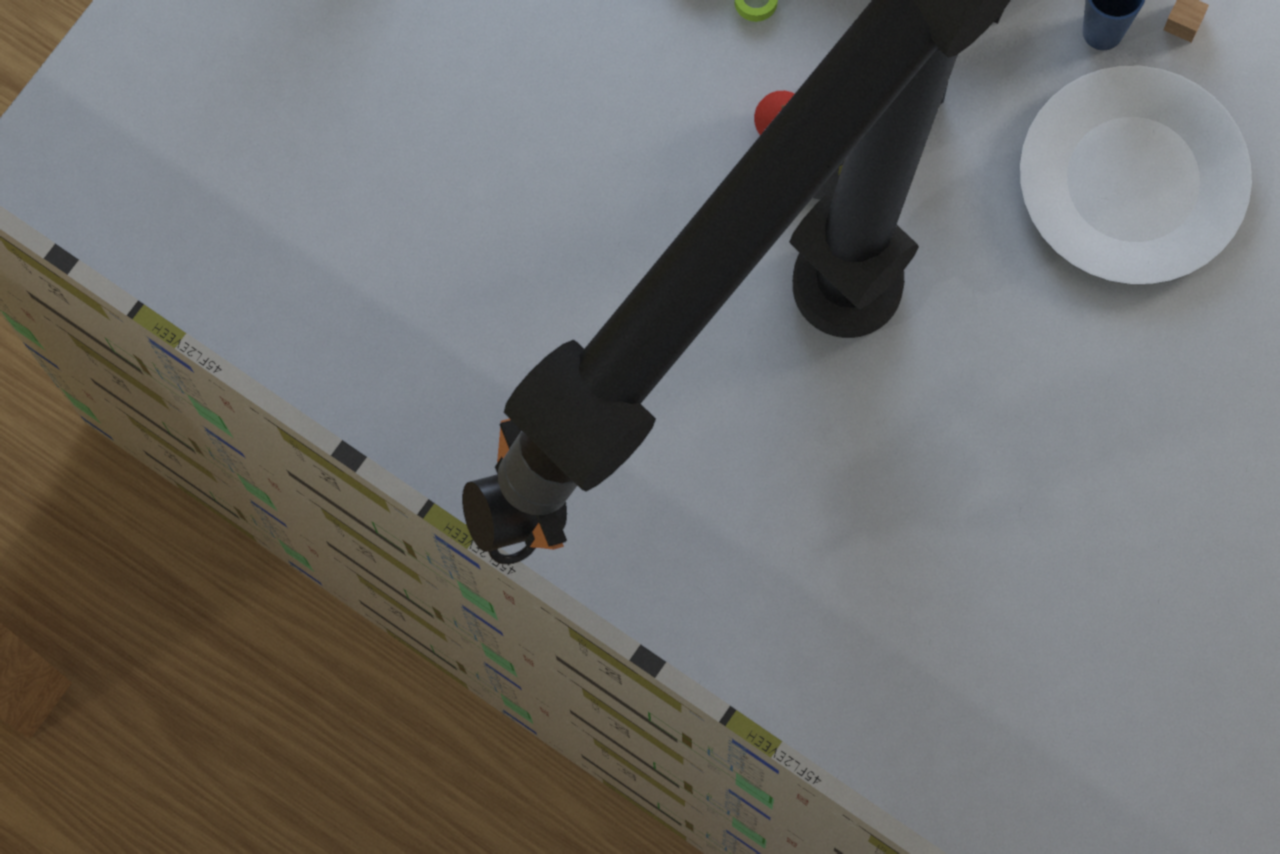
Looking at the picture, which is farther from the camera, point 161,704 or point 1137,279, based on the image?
point 161,704

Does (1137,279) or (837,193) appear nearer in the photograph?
(837,193)

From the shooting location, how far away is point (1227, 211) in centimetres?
329.6

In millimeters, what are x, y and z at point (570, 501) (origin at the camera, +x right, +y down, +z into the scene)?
(-75, 80, 3245)

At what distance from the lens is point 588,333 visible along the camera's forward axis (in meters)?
3.292

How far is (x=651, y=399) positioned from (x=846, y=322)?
0.227 metres

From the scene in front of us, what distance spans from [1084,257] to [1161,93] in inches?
8.37

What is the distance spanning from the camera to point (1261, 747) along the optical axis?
316.3cm

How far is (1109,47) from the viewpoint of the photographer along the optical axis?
11.005 ft

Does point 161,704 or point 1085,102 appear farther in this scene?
point 161,704

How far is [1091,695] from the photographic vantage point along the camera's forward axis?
318.1 cm

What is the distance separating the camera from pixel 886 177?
290.8 cm

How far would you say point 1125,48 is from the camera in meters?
3.364

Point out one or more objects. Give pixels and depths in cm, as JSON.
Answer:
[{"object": "block", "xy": [1186, 18], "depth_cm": 333.4}]

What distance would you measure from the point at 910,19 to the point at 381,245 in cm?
92.6

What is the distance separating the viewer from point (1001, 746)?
316.9cm

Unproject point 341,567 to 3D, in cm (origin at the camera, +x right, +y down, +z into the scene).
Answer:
(-37.9, 17.8, 382.1)

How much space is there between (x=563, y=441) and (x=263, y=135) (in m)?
0.864
